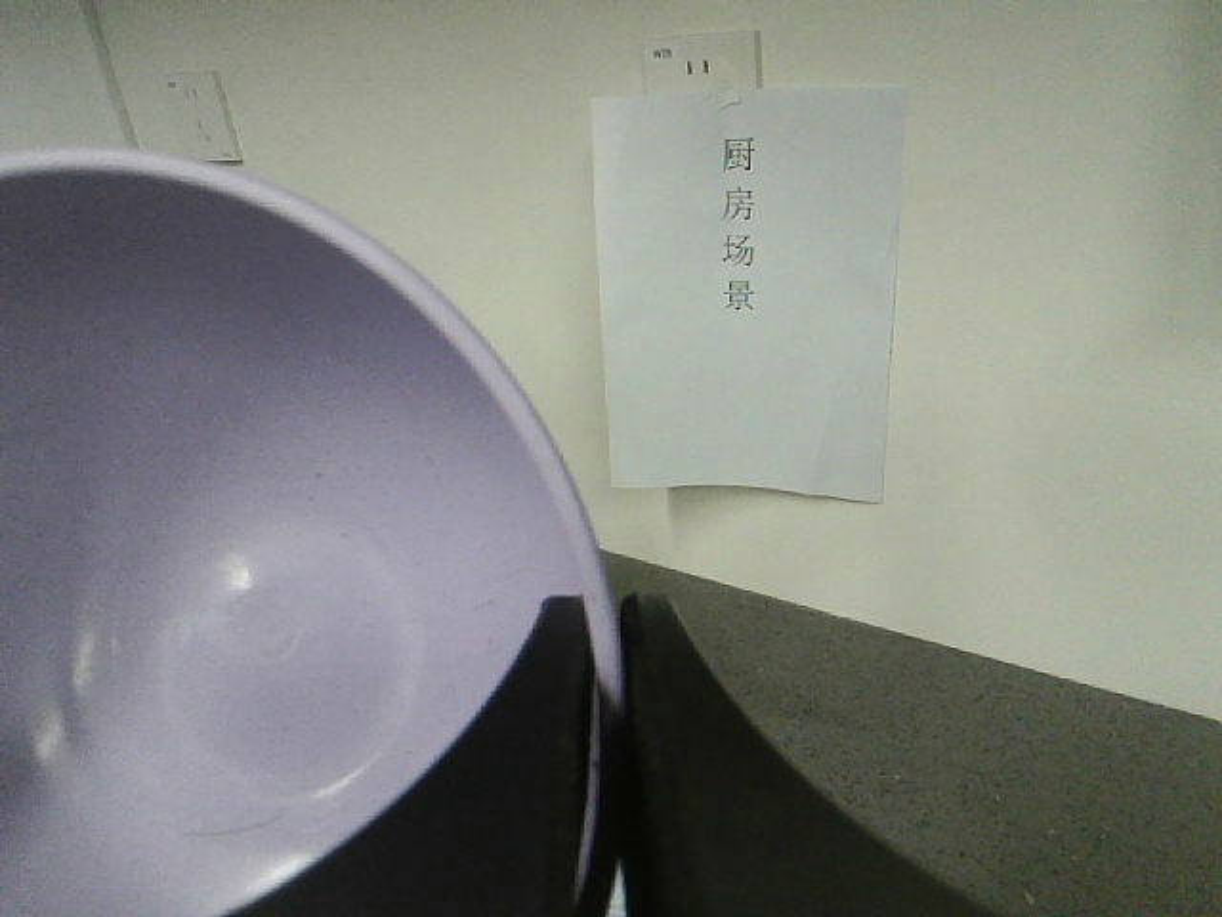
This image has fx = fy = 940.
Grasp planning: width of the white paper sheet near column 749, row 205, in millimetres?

205 mm

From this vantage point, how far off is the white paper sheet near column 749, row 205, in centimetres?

64.7 cm

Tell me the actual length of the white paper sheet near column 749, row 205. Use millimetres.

294 mm

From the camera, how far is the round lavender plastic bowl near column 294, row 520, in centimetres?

16.8 cm

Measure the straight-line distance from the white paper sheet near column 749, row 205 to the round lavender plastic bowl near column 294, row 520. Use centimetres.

52.7 cm

